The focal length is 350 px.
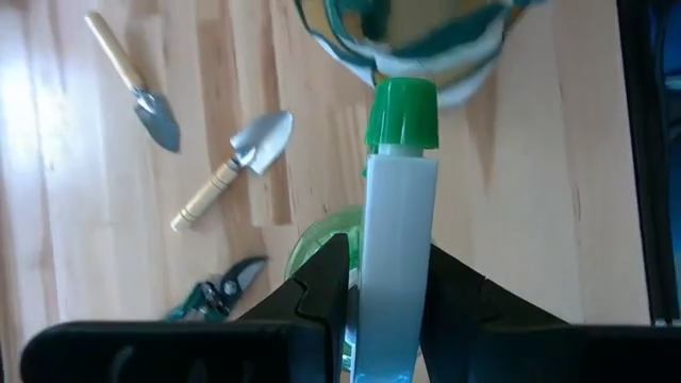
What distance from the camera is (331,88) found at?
34.7 centimetres

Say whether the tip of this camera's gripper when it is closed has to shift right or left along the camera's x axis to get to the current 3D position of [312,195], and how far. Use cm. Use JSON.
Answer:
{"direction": "left", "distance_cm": 4.1}

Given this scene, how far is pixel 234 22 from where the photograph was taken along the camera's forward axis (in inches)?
14.37

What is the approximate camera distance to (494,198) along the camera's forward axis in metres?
0.319

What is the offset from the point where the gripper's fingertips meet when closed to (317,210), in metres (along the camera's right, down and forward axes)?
(-0.036, -0.003, 0.243)

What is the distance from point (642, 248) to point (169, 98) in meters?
0.487

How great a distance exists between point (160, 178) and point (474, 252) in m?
0.343

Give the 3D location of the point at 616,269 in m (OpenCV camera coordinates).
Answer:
(0.242, 0.067, 0.301)

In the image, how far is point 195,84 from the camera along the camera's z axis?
37.5 cm

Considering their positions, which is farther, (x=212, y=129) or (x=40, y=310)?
(x=40, y=310)

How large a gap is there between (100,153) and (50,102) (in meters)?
0.095

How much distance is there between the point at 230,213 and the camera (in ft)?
1.216

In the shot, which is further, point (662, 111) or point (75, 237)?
point (75, 237)

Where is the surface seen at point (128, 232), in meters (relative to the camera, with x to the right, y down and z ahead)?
(-0.248, 0.044, 0.396)

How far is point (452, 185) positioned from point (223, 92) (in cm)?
25.7

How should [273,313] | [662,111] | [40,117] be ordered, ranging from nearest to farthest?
[273,313]
[662,111]
[40,117]

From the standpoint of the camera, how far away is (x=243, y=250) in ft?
1.210

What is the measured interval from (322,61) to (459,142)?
15.7 cm

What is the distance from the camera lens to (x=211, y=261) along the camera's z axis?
14.81 inches

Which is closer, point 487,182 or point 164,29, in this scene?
point 487,182

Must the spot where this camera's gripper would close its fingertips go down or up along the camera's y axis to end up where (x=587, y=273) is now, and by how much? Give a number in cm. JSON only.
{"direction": "down", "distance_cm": 5.2}

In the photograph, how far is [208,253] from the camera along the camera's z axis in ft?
1.236

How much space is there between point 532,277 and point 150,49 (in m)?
0.464

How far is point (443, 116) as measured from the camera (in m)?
0.327

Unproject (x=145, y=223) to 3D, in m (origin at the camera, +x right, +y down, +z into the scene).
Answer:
(-0.226, 0.034, 0.391)

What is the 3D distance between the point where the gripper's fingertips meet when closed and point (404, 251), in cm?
3.1

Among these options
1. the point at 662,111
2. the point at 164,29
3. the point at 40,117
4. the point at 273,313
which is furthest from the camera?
the point at 40,117
